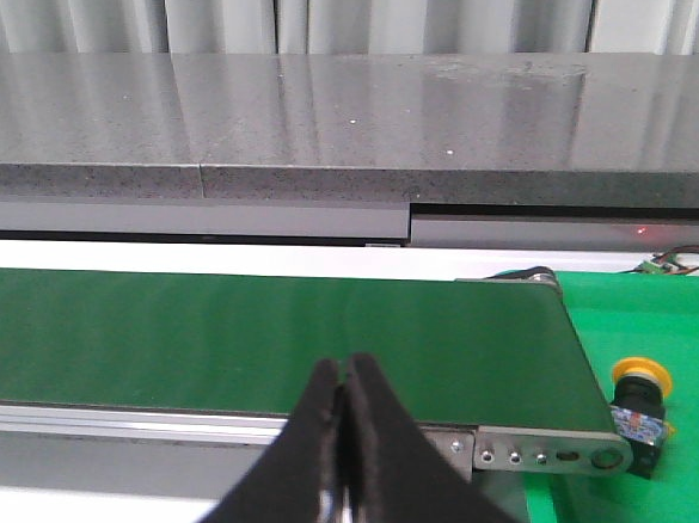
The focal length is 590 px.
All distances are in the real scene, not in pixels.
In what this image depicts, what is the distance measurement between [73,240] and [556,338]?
536 mm

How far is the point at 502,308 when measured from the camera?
1.387 feet

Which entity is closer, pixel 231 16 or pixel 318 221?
pixel 318 221

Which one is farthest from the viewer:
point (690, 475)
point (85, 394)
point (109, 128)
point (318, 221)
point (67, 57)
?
point (67, 57)

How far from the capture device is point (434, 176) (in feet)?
1.933

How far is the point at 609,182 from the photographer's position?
0.579 meters

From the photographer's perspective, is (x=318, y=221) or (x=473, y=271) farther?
(x=318, y=221)

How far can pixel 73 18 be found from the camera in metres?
1.120

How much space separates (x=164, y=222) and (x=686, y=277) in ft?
1.699

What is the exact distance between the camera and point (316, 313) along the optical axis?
42.0 cm

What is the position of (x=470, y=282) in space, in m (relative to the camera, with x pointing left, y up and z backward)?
(-0.092, -0.016, -0.452)

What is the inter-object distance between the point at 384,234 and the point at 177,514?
1.194 ft

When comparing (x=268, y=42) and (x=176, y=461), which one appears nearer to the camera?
(x=176, y=461)

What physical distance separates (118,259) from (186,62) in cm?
54.7

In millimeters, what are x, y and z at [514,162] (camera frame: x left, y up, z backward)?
(-167, 100, -597)

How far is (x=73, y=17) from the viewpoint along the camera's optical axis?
111.9 centimetres

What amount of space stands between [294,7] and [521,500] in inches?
37.89

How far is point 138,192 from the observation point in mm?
618

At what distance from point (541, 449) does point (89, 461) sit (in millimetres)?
288

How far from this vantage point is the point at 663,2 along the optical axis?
3.427ft

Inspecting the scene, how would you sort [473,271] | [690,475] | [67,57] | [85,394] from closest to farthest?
1. [85,394]
2. [690,475]
3. [473,271]
4. [67,57]

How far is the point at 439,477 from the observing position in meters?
0.074

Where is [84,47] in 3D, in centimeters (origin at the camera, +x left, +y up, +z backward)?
(52.4, 42.4, -114.9)
